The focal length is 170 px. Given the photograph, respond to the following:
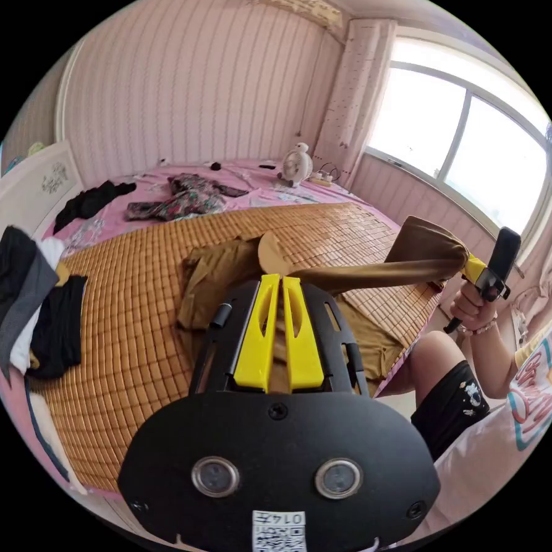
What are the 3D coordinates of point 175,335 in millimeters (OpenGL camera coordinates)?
(-213, -126, -321)

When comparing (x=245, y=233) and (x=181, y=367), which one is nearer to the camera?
(x=181, y=367)

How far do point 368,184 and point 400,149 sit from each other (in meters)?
0.54

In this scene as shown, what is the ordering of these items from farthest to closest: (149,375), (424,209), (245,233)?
1. (424,209)
2. (245,233)
3. (149,375)

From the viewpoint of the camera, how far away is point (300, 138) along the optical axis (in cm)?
156.0

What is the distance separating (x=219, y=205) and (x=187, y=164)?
3.097 feet

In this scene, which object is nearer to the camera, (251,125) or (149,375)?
(149,375)

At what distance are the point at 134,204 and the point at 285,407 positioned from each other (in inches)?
37.98

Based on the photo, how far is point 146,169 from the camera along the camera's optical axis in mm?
1070

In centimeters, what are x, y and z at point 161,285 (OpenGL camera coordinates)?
(-30.0, -2.6, -39.9)

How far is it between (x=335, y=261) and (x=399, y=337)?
32.3 cm

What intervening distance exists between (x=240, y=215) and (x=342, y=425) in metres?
0.74

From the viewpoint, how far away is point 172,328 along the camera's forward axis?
33.1 cm

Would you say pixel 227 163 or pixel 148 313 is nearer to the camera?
pixel 148 313

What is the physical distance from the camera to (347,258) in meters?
0.60

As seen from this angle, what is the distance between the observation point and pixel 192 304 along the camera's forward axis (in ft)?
1.23

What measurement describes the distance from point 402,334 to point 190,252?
0.68 metres

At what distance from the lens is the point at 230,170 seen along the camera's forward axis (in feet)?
3.69

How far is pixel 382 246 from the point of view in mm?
725

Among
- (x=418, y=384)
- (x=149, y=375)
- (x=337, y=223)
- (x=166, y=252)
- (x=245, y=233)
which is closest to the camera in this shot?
(x=149, y=375)

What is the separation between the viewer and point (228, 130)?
1.21 metres

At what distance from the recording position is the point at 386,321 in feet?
1.41

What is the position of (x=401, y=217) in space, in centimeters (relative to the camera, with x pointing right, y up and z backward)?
(117.0, 54.5, -131.1)
